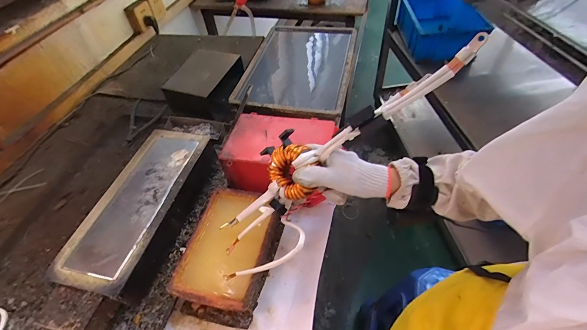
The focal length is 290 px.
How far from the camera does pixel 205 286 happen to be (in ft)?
1.476

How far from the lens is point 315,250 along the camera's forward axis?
51.4cm

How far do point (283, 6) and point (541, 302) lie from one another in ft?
4.695

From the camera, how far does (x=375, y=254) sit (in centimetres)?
133.2

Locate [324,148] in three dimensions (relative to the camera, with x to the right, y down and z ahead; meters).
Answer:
(0.041, -0.022, 0.381)

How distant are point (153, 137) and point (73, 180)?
224mm

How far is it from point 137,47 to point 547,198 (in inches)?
50.84

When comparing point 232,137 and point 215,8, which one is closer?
point 232,137

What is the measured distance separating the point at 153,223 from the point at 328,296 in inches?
37.82

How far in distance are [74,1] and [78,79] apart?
0.229 metres

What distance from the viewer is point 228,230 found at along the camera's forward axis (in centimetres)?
50.6

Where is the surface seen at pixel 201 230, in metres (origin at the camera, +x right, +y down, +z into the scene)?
(-0.161, 0.116, 0.510)

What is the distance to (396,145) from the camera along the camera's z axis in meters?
1.760

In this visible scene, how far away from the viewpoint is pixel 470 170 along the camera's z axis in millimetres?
326

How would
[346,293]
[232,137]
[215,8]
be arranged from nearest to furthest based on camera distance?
[232,137] < [346,293] < [215,8]

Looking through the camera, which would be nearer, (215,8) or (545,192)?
(545,192)

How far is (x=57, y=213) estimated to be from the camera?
62.7 cm

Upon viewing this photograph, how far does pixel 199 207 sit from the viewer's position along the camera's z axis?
611 millimetres

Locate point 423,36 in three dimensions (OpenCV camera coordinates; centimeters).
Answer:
(60.0, -58.9, 132.9)

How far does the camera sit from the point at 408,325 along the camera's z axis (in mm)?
462

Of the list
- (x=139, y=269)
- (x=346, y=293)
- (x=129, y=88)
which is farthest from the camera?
(x=346, y=293)

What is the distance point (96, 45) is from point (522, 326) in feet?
4.113

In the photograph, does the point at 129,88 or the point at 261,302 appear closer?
the point at 261,302
